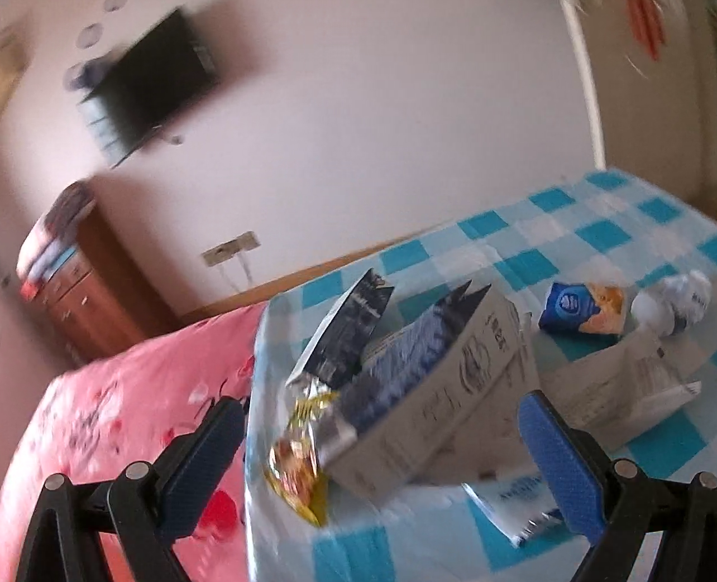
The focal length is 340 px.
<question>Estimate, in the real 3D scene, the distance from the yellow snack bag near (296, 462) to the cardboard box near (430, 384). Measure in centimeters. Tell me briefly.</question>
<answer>~13.3 cm</answer>
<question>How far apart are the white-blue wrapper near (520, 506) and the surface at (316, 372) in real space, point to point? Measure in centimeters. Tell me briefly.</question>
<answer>~17.6 cm</answer>
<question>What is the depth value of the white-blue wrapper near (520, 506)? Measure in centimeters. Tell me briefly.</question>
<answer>About 14.7 cm from the camera.</answer>
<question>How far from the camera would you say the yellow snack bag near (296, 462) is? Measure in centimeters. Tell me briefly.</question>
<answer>Around 22.4 cm.</answer>
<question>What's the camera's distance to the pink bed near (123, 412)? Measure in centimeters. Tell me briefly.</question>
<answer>Close to 62.0 cm.</answer>
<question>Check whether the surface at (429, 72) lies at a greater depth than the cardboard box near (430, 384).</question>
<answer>Yes</answer>
